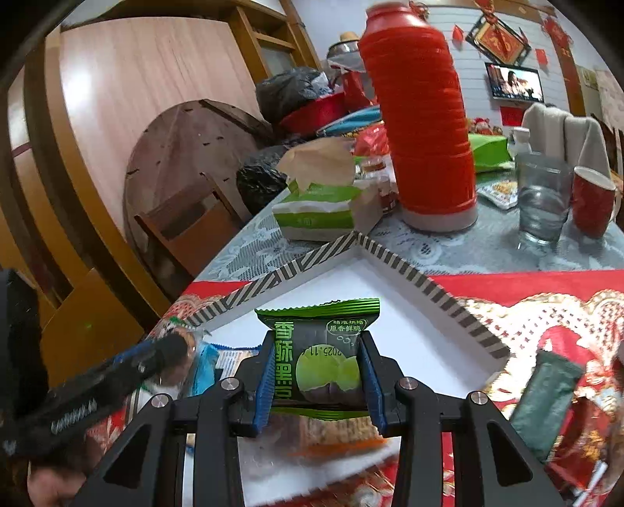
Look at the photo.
the orange-brown snack bar near x=335, y=429 to pixel x=206, y=138 dist - 1318 mm
the dark green snack packet near x=318, y=366 to pixel x=313, y=254 dist - 198 mm
pixel x=375, y=462 to pixel x=335, y=253 dist - 231 mm
